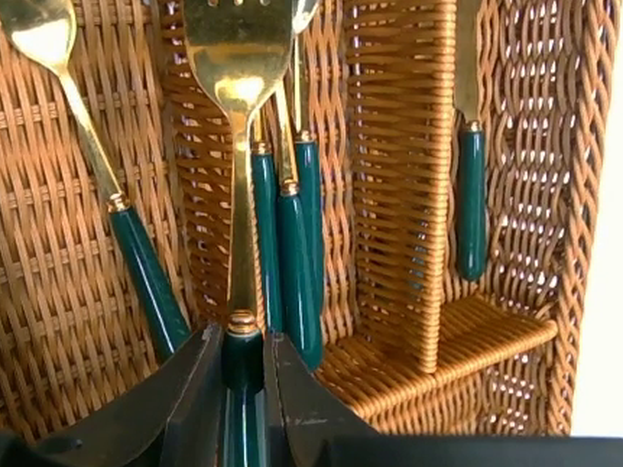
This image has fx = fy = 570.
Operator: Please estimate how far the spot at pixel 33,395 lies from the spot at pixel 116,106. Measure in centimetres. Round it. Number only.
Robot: 11
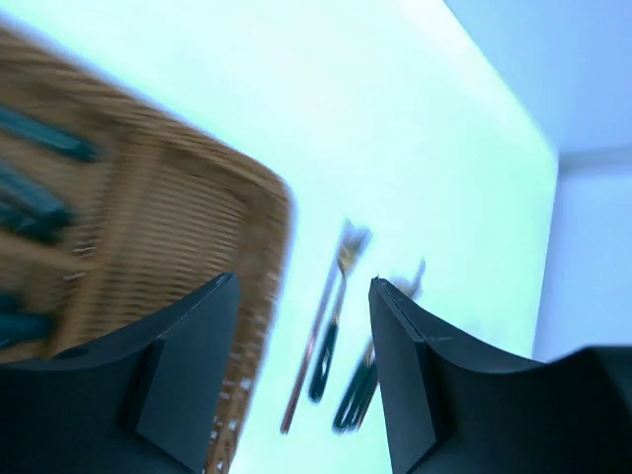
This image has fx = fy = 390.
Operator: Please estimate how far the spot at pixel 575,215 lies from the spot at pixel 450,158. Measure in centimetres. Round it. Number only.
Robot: 44
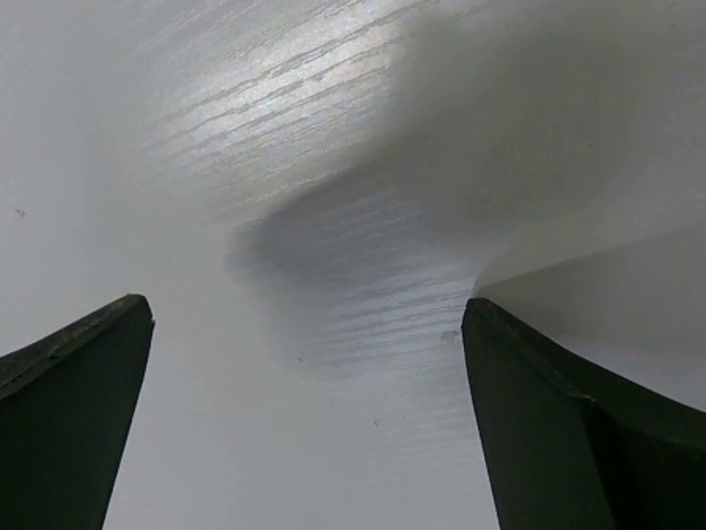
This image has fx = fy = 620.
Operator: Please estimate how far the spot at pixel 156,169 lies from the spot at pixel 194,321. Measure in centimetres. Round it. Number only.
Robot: 5
